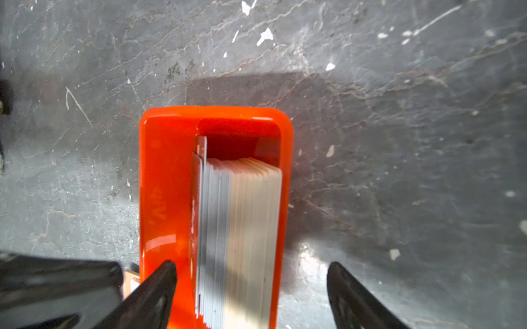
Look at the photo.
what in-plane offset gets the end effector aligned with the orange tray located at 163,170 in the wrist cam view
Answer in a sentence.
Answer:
Aligning the claw with the orange tray located at 163,170 in the gripper frame takes 59 mm left and 28 mm up.
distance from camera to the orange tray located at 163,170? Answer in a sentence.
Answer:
Looking through the camera, the orange tray located at 163,170 is about 125 mm away.
